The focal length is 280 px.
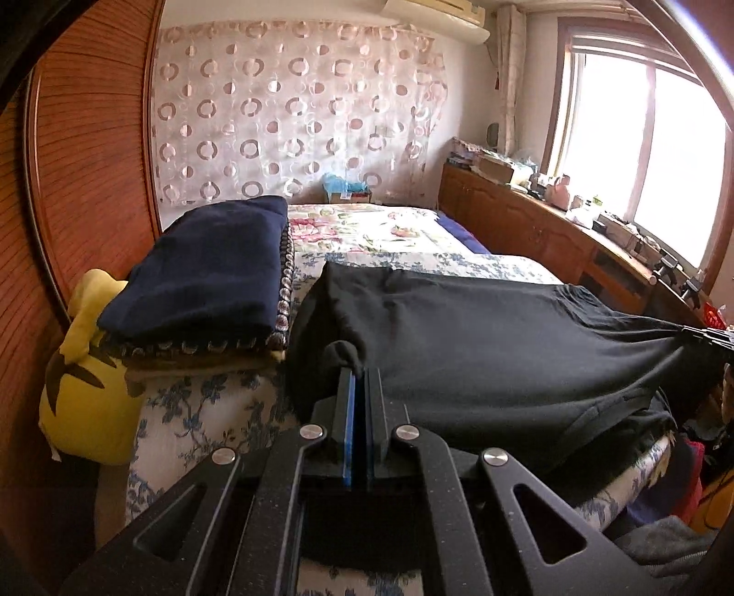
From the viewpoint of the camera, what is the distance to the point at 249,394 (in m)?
0.214

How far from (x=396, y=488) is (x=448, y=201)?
2412 mm

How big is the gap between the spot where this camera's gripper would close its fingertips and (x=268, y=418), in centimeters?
11.0

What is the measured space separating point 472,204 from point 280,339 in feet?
6.828

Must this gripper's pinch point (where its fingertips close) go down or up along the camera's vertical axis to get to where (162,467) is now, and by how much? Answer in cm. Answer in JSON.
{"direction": "down", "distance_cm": 8.0}

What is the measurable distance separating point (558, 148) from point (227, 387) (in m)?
2.315

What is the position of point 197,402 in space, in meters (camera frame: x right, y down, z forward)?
(-0.133, 0.077, 0.197)

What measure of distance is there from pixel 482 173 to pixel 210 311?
209.3 centimetres

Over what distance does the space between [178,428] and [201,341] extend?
75 mm

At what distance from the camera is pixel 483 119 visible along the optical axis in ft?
6.163

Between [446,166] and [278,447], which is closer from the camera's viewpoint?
[278,447]

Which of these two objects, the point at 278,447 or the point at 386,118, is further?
the point at 386,118

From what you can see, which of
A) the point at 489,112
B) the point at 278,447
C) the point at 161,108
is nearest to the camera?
the point at 278,447

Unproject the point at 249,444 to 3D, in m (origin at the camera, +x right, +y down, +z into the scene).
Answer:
(-0.080, 0.098, 0.179)

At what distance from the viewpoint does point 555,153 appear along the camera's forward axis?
1448 millimetres

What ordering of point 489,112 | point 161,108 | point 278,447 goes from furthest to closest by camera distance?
point 489,112 > point 161,108 > point 278,447

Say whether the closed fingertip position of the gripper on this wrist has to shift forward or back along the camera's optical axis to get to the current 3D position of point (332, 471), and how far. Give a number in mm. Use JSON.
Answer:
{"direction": "back", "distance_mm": 67}

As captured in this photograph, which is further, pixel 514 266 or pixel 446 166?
pixel 446 166

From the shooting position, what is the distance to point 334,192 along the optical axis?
184.2 centimetres

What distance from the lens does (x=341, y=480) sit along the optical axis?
6.2 centimetres

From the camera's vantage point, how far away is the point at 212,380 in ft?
0.713

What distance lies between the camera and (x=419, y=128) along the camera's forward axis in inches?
72.72

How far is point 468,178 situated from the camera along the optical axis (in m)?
1.887

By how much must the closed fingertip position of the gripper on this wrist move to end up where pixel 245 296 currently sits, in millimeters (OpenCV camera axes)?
(-82, -44, 65)

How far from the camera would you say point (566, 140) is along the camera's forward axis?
1.346 meters

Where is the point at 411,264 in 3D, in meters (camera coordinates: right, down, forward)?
(0.081, -0.069, 0.429)

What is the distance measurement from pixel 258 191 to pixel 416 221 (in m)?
1.169
